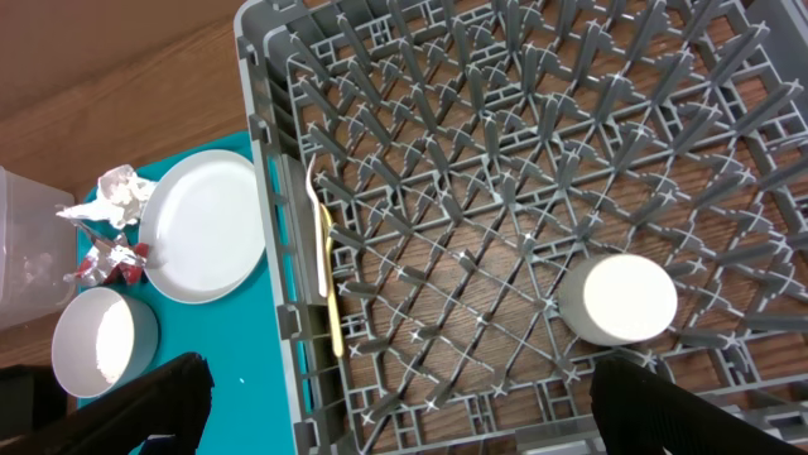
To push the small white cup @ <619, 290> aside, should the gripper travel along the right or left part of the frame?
Right
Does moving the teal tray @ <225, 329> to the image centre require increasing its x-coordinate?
Yes
